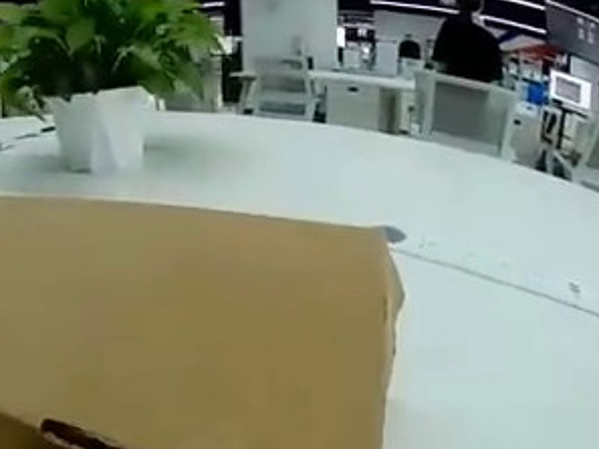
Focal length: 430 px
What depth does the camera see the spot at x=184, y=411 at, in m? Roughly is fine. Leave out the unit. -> 0.09
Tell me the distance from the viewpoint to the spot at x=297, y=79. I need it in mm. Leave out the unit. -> 3094
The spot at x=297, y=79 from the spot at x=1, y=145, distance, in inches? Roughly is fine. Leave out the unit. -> 100
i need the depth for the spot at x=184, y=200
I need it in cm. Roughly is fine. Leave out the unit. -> 49
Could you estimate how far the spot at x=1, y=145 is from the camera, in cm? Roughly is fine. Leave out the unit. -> 83
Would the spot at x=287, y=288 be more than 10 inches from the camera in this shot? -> No
